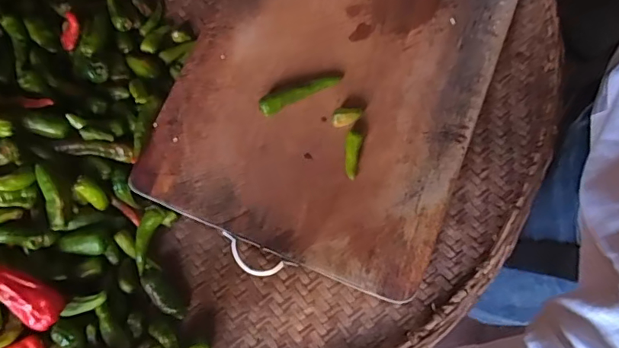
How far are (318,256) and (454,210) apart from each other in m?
0.15

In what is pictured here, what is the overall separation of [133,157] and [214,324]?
17.8 centimetres

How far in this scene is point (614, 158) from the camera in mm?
239

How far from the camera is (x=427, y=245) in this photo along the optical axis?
43.8cm

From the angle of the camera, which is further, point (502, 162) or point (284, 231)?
point (502, 162)

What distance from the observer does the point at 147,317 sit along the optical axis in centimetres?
43.7

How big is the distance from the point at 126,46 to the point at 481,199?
1.318 ft

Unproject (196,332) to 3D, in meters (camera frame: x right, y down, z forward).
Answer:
(-0.109, 0.151, 0.444)

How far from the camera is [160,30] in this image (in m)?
0.49

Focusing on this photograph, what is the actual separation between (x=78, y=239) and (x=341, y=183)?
251mm

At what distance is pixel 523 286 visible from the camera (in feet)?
1.82

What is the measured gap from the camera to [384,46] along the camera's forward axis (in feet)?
1.59

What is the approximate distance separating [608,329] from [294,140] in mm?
332

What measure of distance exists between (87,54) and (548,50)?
47.0 centimetres

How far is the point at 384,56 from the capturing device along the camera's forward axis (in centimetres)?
48.1

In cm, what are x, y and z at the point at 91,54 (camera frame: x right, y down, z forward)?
(-21.9, -12.0, 45.2)

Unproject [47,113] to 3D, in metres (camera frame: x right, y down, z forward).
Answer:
(-0.248, -0.057, 0.424)

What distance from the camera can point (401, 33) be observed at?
0.49 metres

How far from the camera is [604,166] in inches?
9.46
